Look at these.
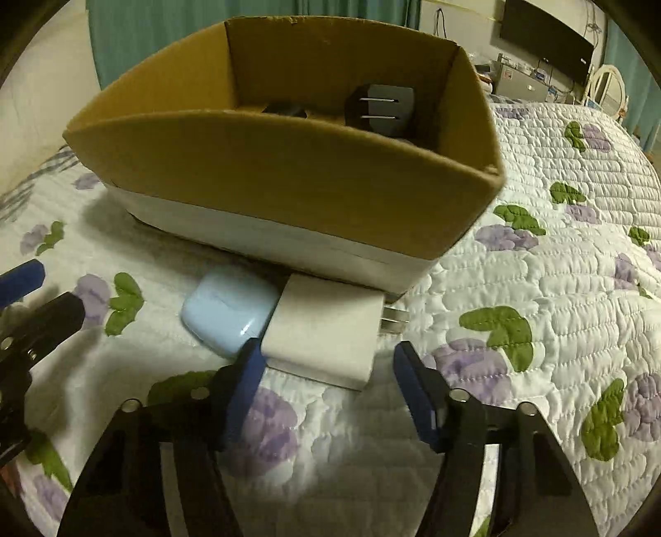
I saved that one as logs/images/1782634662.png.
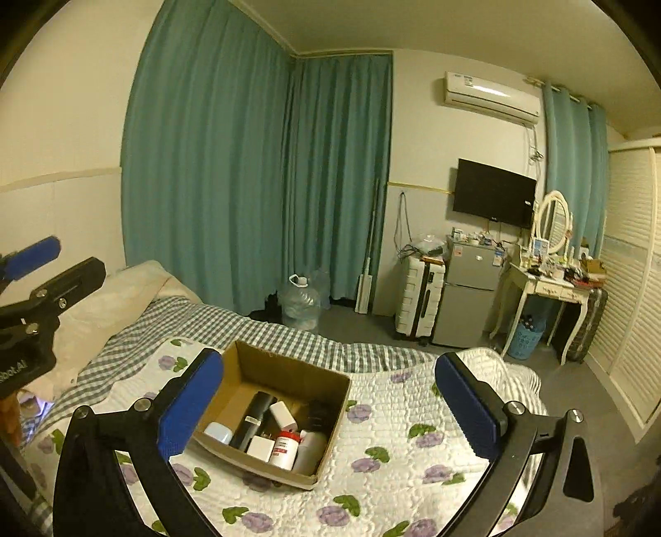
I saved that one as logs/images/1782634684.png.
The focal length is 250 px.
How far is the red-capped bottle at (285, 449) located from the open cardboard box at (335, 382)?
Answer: Best guess: 5.6 inches.
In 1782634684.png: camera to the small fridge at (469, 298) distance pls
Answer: Close to 64.6 inches.
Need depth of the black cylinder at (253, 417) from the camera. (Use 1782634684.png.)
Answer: Estimated at 15.2 inches.
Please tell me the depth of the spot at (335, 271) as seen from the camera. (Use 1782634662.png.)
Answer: The depth is 4.5 inches.
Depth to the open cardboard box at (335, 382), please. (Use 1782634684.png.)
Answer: Somewhere near 16.0 inches.
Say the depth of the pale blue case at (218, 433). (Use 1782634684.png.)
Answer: Estimated at 13.4 inches.
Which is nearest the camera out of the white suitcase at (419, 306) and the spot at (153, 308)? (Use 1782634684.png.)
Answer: The spot at (153, 308) sits closer.
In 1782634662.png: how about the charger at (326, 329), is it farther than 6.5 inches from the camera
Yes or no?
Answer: No
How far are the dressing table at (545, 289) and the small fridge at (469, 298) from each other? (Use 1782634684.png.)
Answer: Close to 24.5 inches.
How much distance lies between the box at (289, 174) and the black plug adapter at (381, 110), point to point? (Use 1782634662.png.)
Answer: It comes to 4.5 inches.
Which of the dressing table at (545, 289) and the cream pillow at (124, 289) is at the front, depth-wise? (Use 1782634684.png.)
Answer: The closer one is the cream pillow.
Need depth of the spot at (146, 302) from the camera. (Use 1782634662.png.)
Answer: Estimated at 5.1 inches.
